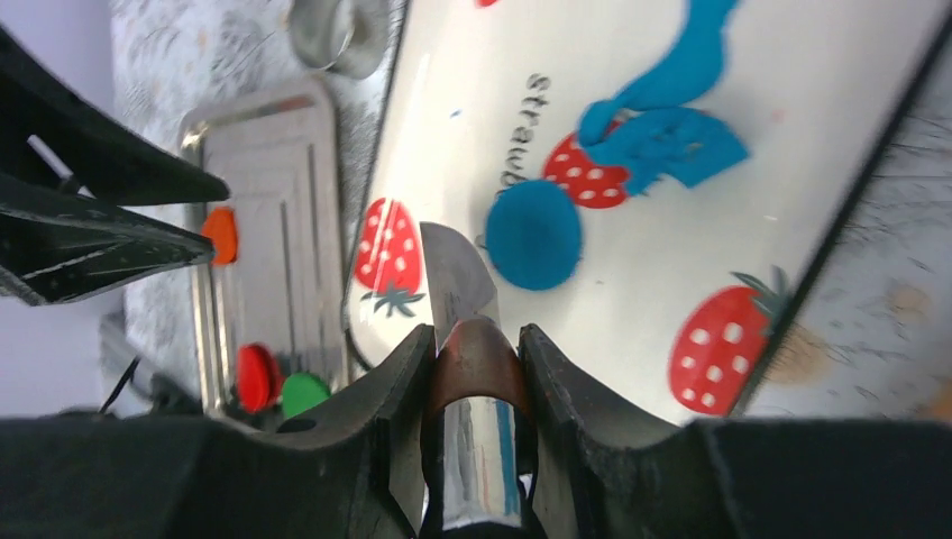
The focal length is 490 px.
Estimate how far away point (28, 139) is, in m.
0.241
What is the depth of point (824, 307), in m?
0.209
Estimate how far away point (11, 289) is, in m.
0.231
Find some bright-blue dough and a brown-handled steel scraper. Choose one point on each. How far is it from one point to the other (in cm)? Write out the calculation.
Bright-blue dough: at (534, 234), depth ≈ 28.2 cm
Brown-handled steel scraper: at (455, 275), depth ≈ 23.4 cm
Gap in the image plane ≈ 5.0 cm
Depth gap = 28.2 − 23.4 = 4.8 cm
Total distance = √(gap in the image plane² + depth gap²) = √(5.0² + 4.8²) = 6.9 cm
